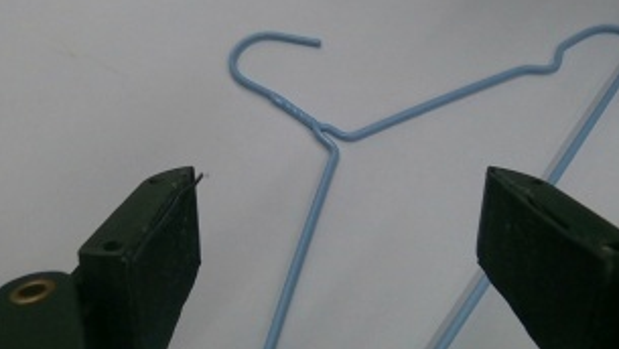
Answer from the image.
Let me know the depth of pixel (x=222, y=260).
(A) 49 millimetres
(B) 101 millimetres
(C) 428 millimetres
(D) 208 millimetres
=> D
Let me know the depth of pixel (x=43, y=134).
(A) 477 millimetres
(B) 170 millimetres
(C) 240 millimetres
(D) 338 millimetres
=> C
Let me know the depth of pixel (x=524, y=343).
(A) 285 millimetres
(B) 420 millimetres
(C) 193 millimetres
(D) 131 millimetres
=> C
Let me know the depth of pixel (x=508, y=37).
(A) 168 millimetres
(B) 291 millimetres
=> B
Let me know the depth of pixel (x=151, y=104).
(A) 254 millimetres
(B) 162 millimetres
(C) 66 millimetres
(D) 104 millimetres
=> A
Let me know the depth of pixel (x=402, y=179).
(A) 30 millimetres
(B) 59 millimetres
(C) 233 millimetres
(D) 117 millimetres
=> C
